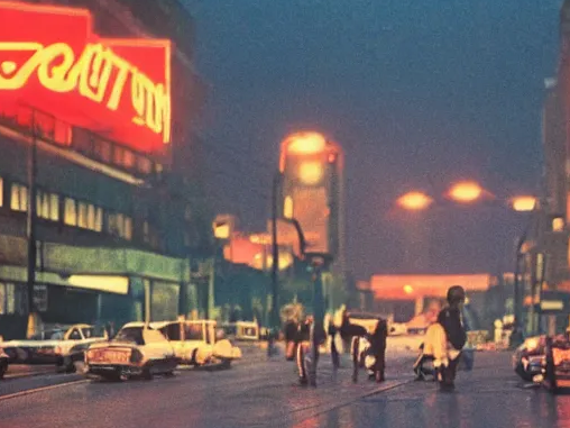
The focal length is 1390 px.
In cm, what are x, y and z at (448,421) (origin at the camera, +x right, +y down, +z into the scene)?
(236, 300, 2002)

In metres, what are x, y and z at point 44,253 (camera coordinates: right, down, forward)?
(-11.63, 1.90, 67.40)

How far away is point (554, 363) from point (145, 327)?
11.1 metres

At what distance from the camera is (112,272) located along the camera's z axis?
7554 centimetres

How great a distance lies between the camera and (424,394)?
27822 millimetres

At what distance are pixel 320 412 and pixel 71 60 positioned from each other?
4251 cm

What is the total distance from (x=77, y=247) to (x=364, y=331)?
36.9m

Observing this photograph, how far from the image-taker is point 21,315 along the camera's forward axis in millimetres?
64659

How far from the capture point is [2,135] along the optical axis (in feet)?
208

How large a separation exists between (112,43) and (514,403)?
51.9 meters

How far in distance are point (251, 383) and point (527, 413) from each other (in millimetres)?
11534

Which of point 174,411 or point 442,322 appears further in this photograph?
point 442,322

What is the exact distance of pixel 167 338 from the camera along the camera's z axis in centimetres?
3889

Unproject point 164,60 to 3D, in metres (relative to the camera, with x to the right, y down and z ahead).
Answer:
(-6.61, -8.42, 76.22)

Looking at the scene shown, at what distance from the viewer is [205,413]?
21643mm

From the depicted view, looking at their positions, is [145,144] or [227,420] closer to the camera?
[227,420]

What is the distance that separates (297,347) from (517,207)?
19188 millimetres

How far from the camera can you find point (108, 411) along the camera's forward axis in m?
22.4

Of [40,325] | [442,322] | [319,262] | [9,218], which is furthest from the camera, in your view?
[9,218]

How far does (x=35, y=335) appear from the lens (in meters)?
43.6

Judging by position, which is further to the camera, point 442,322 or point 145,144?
point 145,144

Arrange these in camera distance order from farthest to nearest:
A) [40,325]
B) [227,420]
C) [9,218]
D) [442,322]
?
[9,218], [40,325], [442,322], [227,420]

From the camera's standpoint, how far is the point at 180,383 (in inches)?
1288
